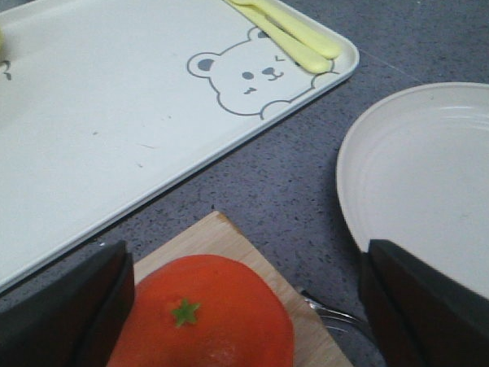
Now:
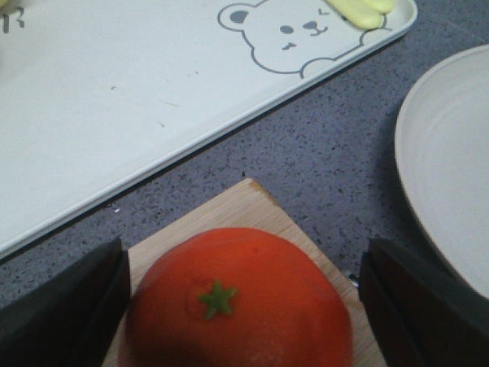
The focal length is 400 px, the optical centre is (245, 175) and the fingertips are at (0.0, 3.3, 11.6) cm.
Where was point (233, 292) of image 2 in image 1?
[197, 306]
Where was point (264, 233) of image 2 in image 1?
[224, 258]
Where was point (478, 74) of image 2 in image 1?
[409, 111]
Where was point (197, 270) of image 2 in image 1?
[169, 290]
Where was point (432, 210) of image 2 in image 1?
[371, 231]
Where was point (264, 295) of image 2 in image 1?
[221, 307]
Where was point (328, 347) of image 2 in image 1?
[271, 345]
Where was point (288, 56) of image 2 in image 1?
[249, 100]
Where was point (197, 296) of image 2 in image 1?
[169, 310]
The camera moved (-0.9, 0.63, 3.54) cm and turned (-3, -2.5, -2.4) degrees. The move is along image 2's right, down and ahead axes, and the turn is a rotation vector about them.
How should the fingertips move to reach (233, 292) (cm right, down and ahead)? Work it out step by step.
In image 1: (197, 306)
Lens distortion: small
With the camera's turn undone = (197, 306) rotated by (3, 2.5, 2.4) degrees = (210, 281)
Parallax in x = 210 - 233 = -23 px
Pixels from centre = 210 - 245 = -35 px
Depth = (focal length × move right - pixels from centre × move ahead) / parallax = (400 × (-0.9) - (-35) × 3.54) / (-23) = (-360 - (-123.9)) / (-23) = -236.1 / (-23) = 10.3 cm
Right of the camera = (x - centre x) × depth / focal length = (233 - 245) × 10.3 / 400 = -0.3 cm
Down from the camera = (y - centre y) × depth / focal length = (292 - 175) × 10.3 / 400 = 3.0 cm
From the fingertips = (right, down, depth) - fingertips = (-0.3, 3.0, 10.3) - (0.0, 3.3, 11.6) = (-0.3, -0.3, -1.3) cm
Between the fingers? yes
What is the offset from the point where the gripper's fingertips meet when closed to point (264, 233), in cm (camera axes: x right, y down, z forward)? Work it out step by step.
In image 1: (224, 258)
Lens distortion: small
With the camera's turn undone = (224, 258) rotated by (3, 2.5, 2.4) degrees = (239, 236)
Parallax in x = 239 - 264 = -25 px
Pixels from centre = 239 - 245 = -6 px
Depth = (focal length × move right - pixels from centre × move ahead) / parallax = (400 × (-0.9) - (-6) × 3.54) / (-25) = (-360 - (-21.24)) / (-25) = -338.76 / (-25) = 13.6 cm
Right of the camera = (x - centre x) × depth / focal length = (264 - 245) × 13.6 / 400 = 0.6 cm
Down from the camera = (y - centre y) × depth / focal length = (233 - 175) × 13.6 / 400 = 2.0 cm
From the fingertips = (right, down, depth) - fingertips = (0.6, 2.0, 13.6) - (0.0, 3.3, 11.6) = (0.6, -1.3, 2.0) cm
Between the fingers? no
